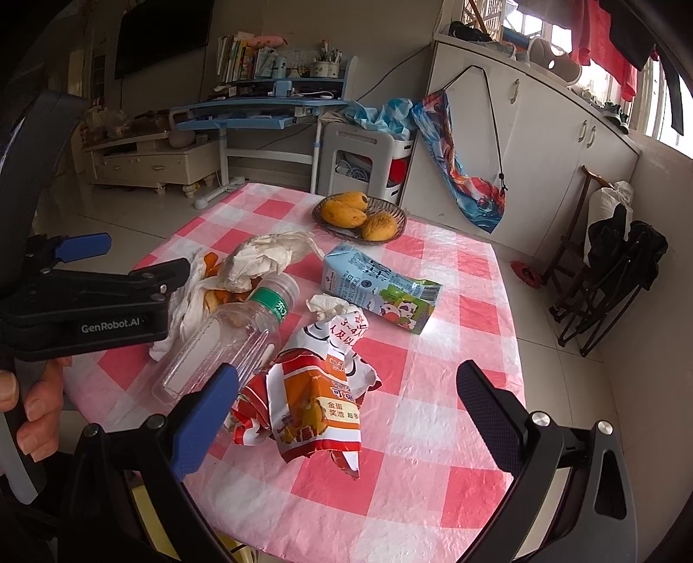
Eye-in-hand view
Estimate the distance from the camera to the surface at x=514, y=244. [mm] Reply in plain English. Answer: 1167 mm from the camera.
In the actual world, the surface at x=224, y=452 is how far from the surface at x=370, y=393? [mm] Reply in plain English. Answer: Roughly 128 mm.
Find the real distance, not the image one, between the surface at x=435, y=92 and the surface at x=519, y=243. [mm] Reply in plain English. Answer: 843 mm or so.
